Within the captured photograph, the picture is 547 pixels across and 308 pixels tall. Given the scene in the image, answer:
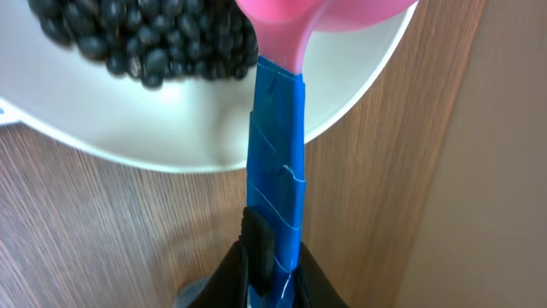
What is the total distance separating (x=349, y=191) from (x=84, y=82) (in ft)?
0.945

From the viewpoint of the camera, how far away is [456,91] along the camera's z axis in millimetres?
346

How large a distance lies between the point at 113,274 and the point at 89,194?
3.13 inches

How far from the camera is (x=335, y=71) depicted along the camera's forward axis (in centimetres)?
13.2

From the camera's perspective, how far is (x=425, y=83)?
0.310 m

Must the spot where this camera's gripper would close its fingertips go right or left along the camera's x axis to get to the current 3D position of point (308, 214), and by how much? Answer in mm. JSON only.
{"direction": "right", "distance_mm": 42}

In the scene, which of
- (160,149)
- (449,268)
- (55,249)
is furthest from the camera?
(449,268)

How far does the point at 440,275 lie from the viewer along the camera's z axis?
0.451 metres

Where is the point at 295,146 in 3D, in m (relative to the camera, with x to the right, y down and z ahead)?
(0.006, -0.002, 0.070)

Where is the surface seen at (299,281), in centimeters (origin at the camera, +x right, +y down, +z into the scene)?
(0.7, 3.2, 6.9)

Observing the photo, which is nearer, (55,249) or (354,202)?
(55,249)

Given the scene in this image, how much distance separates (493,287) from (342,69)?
16.98 inches

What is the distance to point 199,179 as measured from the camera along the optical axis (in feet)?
0.741

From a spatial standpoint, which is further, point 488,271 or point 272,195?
point 488,271

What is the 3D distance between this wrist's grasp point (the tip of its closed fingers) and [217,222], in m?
0.168

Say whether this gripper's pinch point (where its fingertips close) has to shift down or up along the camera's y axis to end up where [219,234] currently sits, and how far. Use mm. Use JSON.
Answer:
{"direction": "down", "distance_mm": 42}

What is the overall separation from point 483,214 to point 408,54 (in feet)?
0.810

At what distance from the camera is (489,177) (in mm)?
346

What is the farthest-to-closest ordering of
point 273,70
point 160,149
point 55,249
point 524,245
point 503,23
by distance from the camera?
point 524,245
point 503,23
point 55,249
point 160,149
point 273,70

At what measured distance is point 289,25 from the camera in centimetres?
6.7

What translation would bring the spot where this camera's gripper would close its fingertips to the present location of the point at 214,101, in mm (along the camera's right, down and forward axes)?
(-29, -62, 50)

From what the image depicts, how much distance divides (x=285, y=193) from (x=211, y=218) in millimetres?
190

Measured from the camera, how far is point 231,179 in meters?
0.241

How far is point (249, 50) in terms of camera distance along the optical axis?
14.4cm

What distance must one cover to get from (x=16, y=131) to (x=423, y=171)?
43.5cm

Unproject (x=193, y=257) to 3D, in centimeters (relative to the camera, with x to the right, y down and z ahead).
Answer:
(-7.2, 9.7, 25.9)
